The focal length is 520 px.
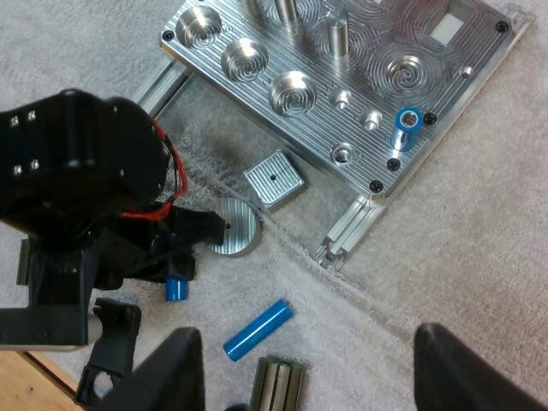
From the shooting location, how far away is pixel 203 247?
474 mm

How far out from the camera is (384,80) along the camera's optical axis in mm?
421

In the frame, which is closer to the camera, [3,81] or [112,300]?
[112,300]

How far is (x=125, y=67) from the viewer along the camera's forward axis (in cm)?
51.8

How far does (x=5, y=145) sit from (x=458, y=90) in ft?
1.055

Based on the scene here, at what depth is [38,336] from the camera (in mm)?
310

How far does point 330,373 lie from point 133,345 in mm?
174

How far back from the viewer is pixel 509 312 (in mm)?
431

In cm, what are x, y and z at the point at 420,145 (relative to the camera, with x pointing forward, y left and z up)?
(40.7, -10.9, 5.3)

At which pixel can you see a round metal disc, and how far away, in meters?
[233, 226], 0.445 meters

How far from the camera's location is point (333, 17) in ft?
1.280

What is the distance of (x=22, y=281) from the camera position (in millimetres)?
459

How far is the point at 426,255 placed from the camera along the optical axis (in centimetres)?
44.7

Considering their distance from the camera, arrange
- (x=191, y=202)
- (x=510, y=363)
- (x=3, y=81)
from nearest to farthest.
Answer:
(x=510, y=363) < (x=191, y=202) < (x=3, y=81)

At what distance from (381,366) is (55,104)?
321 mm

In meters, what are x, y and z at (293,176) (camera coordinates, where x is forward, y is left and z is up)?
(0.446, -0.011, 0.032)

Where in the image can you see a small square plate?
(274, 179)

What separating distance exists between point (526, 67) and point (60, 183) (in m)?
0.404
